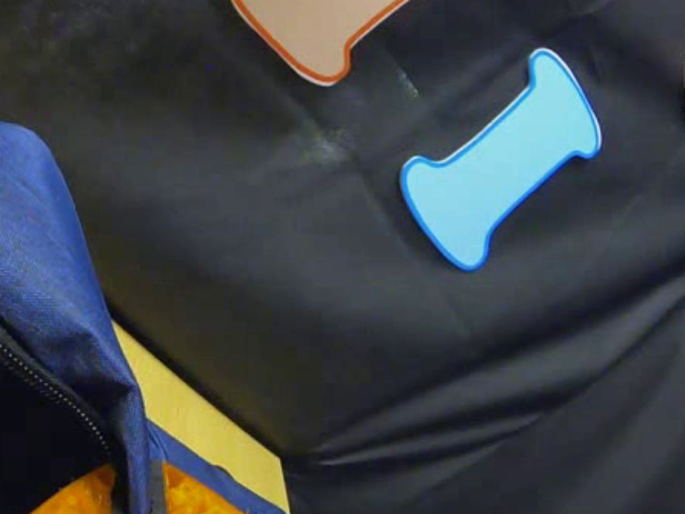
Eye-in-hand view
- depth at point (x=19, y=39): 370 millimetres
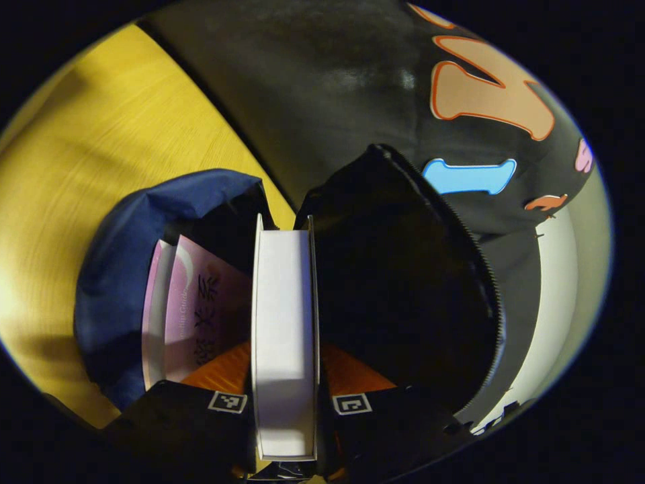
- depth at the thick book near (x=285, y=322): 106 millimetres
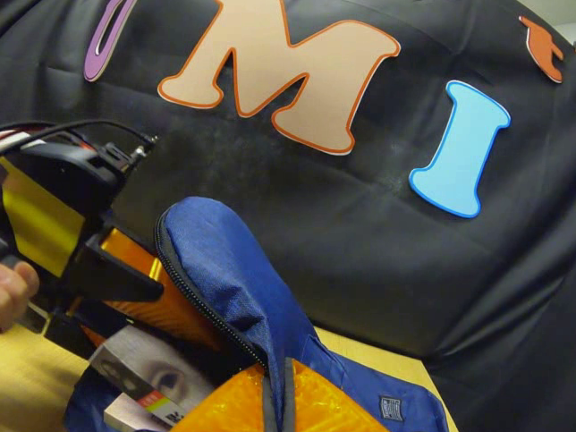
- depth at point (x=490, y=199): 470 millimetres
